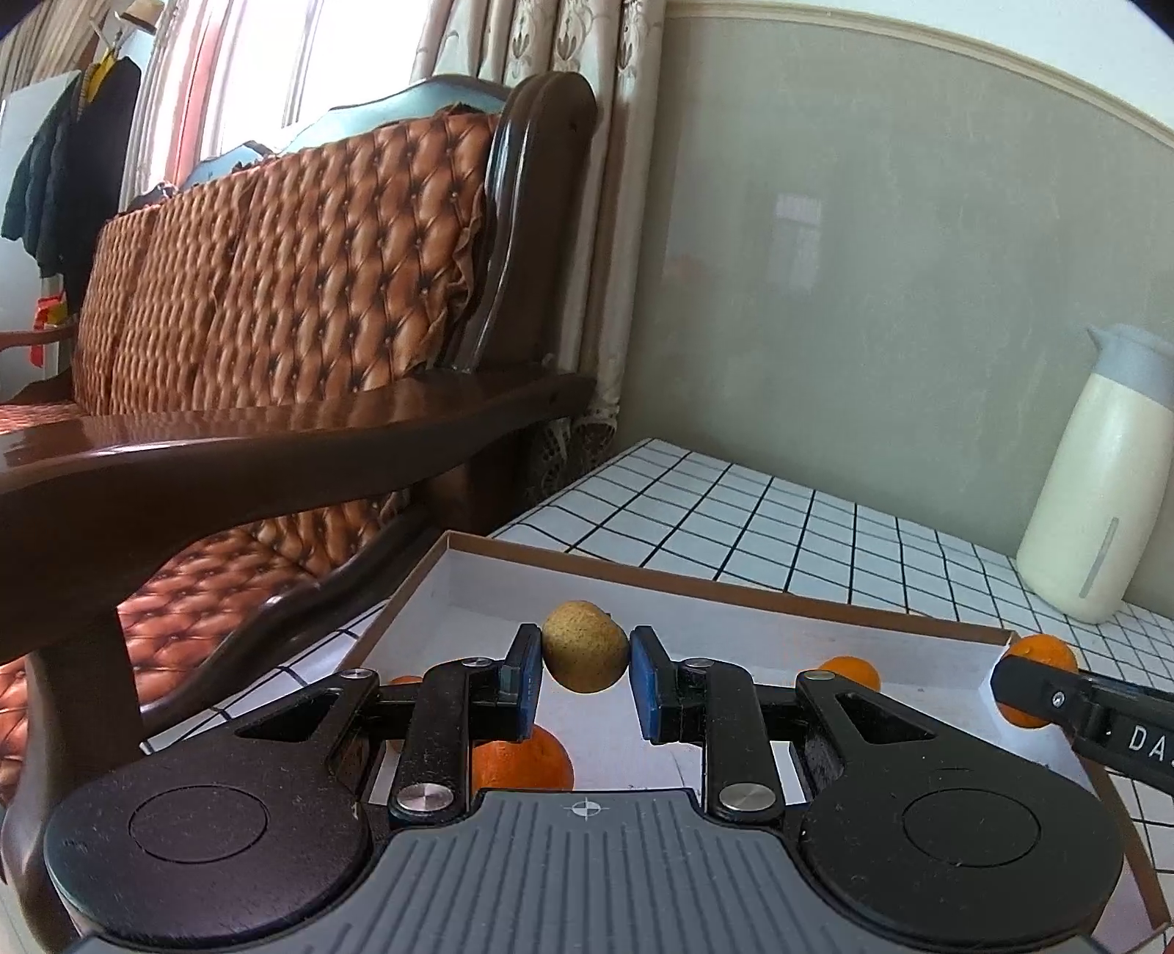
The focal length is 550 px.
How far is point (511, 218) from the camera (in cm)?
46.1
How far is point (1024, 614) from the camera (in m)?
0.356
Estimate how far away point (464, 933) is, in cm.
3.9
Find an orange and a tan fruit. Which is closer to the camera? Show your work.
Orange: pixel (1041, 647), depth ≈ 15.6 cm
Tan fruit: pixel (585, 647), depth ≈ 13.3 cm
Compare the depths: 13.3 < 15.6
Answer: tan fruit
